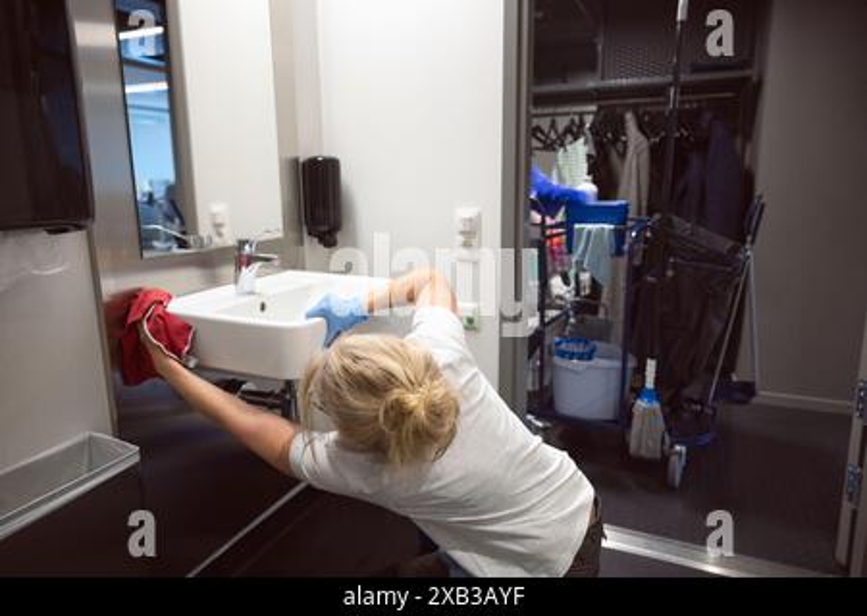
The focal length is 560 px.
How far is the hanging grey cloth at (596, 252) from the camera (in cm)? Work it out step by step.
Opposite edges: (604, 224), (604, 287)
Actual size: about 27.2 cm
Apparent size = 287 - 224 = 63 px
Depth = focal length * actual size / apparent size = 560 * 27.2 / 63 = 241.8 cm
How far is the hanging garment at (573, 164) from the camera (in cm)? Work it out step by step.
Opposite edges: (577, 138), (577, 186)
Actual size: about 28.5 cm
Apparent size = 186 - 138 = 48 px
Depth = focal length * actual size / apparent size = 560 * 28.5 / 48 = 332.5 cm
